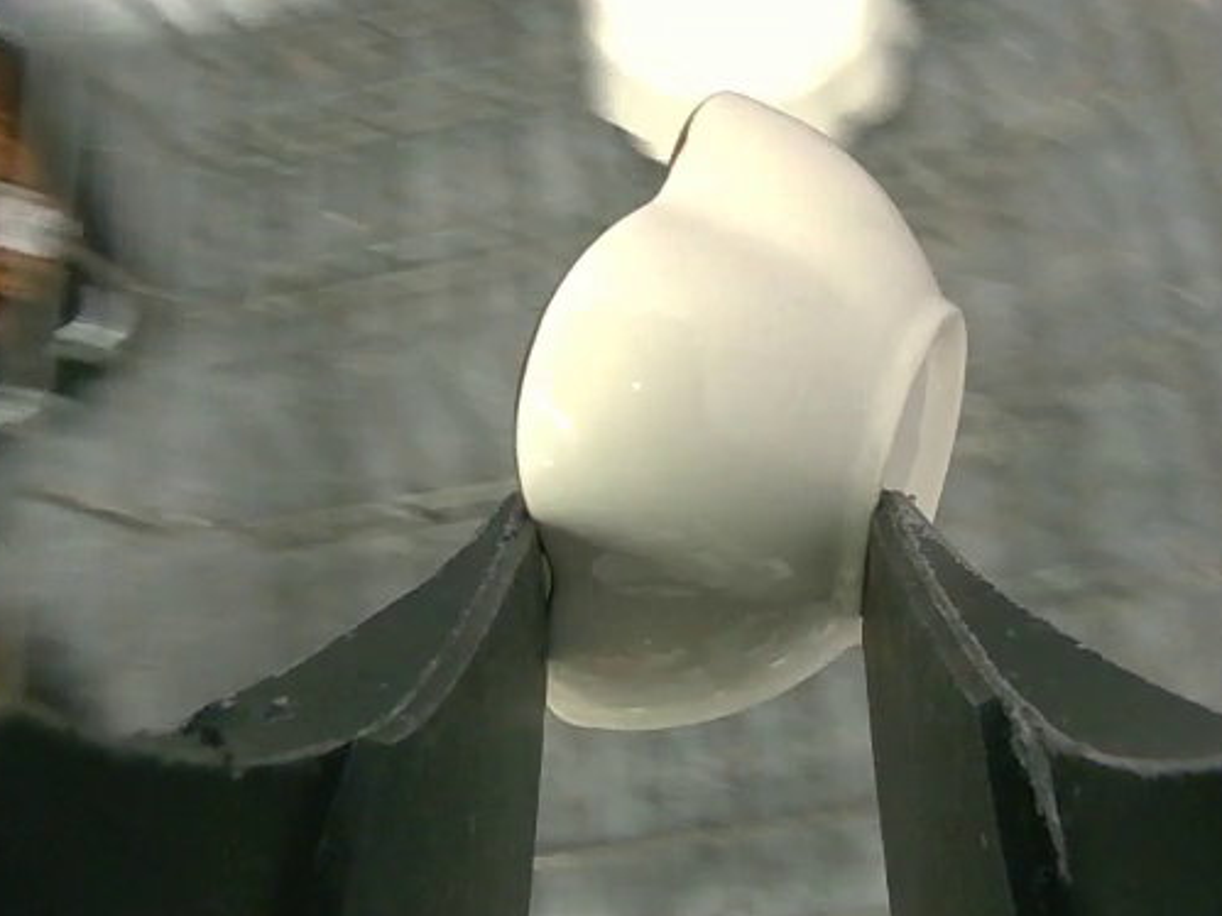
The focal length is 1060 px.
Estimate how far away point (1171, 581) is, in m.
0.390
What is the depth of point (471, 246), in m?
0.474
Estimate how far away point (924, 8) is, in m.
0.478
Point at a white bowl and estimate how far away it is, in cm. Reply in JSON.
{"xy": [748, 353], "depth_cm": 13.1}
